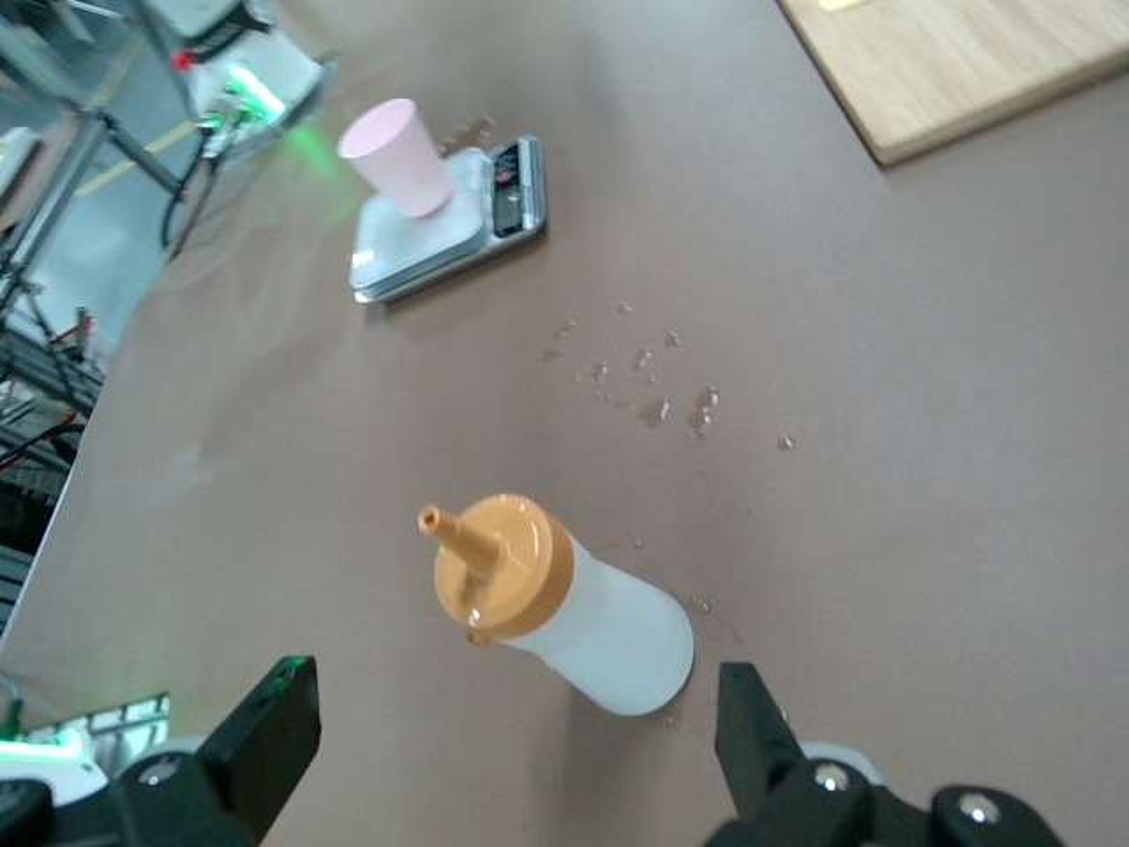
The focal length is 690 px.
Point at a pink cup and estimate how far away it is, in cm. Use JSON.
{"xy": [390, 149], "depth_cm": 58.2}
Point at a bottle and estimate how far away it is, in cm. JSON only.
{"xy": [519, 581], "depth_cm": 24.9}
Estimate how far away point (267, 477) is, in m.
0.614
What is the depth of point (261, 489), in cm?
60.9
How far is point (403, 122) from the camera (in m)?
0.583
